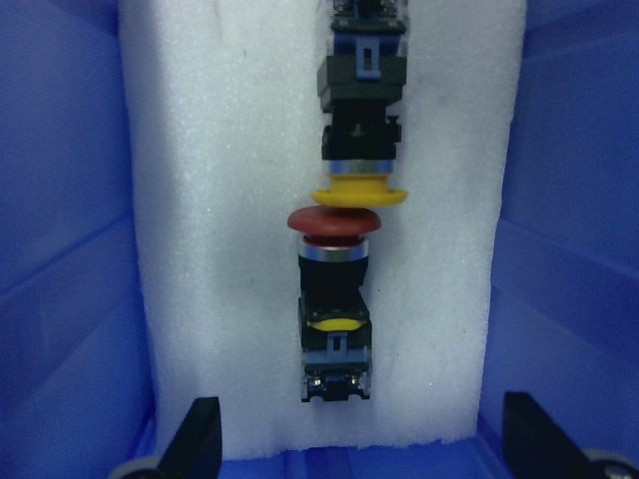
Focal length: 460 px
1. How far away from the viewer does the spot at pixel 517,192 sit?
21.1 cm
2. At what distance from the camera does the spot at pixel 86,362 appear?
15.9 cm
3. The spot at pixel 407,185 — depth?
21.2 cm
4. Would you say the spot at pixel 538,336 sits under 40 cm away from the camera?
yes
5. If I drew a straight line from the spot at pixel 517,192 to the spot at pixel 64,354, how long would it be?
19.1 cm
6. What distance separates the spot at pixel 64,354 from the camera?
14.3 cm
